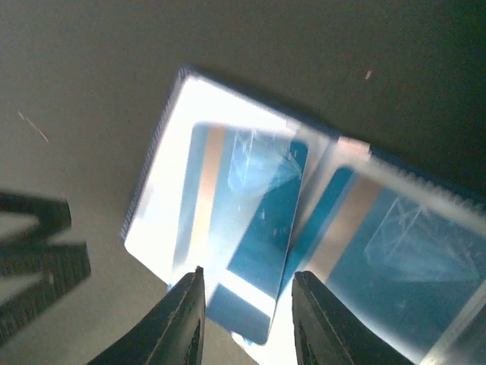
(1) How far must I translate sideways so my jaws align with the blue credit card at pixel (244, 180), in cm?
Solution: 0.2 cm left.
(2) How far does the blue credit card at pixel (244, 180) lie from the point of view of this shot, in cm?
Solution: 12.3 cm.
